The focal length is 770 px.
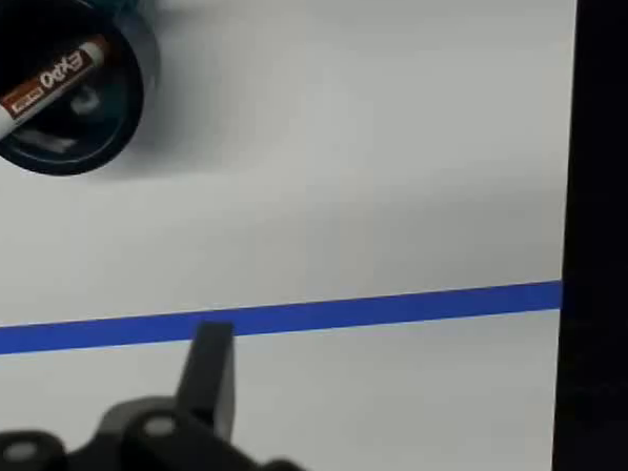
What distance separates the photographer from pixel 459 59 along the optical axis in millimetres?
520

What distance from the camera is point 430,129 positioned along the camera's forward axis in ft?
1.760

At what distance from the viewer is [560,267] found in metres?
0.580

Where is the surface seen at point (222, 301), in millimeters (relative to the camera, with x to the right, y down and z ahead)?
(-69, 50, 579)

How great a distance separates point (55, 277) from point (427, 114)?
0.294 m

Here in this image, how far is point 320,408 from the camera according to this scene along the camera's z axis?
618mm

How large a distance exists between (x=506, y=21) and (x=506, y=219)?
0.455 feet

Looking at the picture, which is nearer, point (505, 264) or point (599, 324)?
point (505, 264)

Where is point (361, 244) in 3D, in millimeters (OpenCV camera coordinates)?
(34, 7, 566)

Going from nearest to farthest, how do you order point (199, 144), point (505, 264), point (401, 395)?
point (199, 144) < point (505, 264) < point (401, 395)

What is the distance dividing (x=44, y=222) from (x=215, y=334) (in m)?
0.439

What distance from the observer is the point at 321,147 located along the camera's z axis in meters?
0.538

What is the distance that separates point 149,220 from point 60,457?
1.498ft

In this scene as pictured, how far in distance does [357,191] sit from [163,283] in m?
0.159

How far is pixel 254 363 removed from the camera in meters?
0.600

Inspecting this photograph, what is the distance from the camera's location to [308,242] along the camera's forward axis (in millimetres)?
563

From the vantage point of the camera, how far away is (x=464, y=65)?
0.521 metres

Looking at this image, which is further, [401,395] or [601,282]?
[601,282]

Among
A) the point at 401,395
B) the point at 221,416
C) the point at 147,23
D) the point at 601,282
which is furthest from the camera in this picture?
the point at 601,282

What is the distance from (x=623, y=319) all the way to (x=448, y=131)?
109.0cm

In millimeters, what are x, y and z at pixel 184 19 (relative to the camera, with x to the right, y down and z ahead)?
(-84, -140, 503)

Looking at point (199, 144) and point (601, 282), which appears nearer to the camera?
point (199, 144)

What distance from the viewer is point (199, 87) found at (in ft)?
1.702
